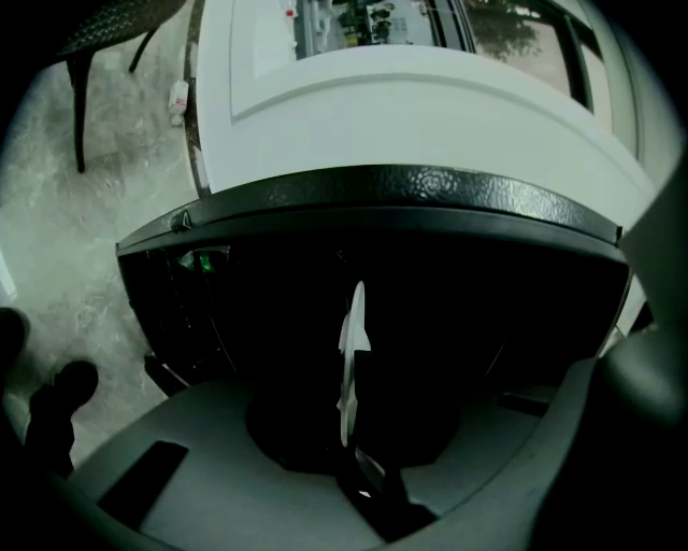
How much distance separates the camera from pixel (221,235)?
The camera is 9.9 cm from pixel (221,235).

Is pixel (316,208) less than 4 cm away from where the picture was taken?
nope

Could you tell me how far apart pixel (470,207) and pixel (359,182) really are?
My estimate is 5.7 cm.

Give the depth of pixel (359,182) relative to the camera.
That's 7.4 cm.

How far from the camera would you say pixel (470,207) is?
6.7 cm from the camera.

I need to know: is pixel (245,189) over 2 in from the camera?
yep

